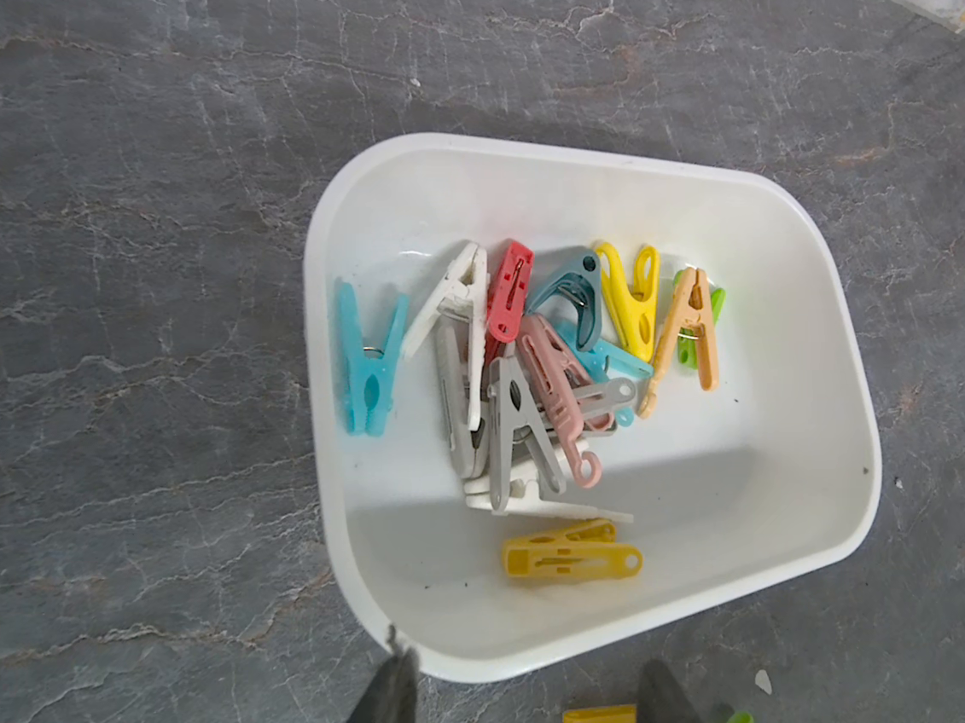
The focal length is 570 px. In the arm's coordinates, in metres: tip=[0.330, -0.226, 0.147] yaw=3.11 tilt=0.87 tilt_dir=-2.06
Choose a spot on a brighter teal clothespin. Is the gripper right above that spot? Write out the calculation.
Brighter teal clothespin: at (368, 368)
Where the gripper would land: (397, 625)
Error right in the image ≈ -0.003 m
Error up in the image ≈ 0.080 m
Image right, in the arm's axes = (cos(yaw), sin(yaw)) = (cos(3.11), sin(3.11)) = (-1.000, 0.032)
Image up, in the arm's axes = (-sin(yaw), cos(yaw)) = (-0.032, -1.000)
Move = error right × image right + error up × image up = -0.003 × (-1.000, 0.032) + 0.080 × (-0.032, -1.000) = (0.000, -0.080) m
Goal = tip + move = (0.330, -0.226) + (0.000, -0.080) = (0.330, -0.306) m
Distance to move = √(0.000² + (-0.080)²) = 0.080 m
Lined up (within 0.02 m)? 0.080 ≥ 0.02, so no
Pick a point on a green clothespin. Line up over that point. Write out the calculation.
Green clothespin: at (687, 344)
Where the gripper would land: (397, 625)
Error right in the image ≈ 0.161 m
Error up in the image ≈ 0.113 m
Image right, in the arm's axes = (cos(yaw), sin(yaw)) = (cos(3.11), sin(3.11)) = (-1.000, 0.032)
Image up, in the arm's axes = (-sin(yaw), cos(yaw)) = (-0.032, -1.000)
Move = error right × image right + error up × image up = 0.161 × (-1.000, 0.032) + 0.113 × (-0.032, -1.000) = (-0.165, -0.108) m
Goal = tip + move = (0.330, -0.226) + (-0.165, -0.108) = (0.165, -0.334) m
Distance to move = √((-0.165)² + (-0.108)²) = 0.197 m
Lined up to begin with (within 0.02 m)? 0.197 ≥ 0.02, so no
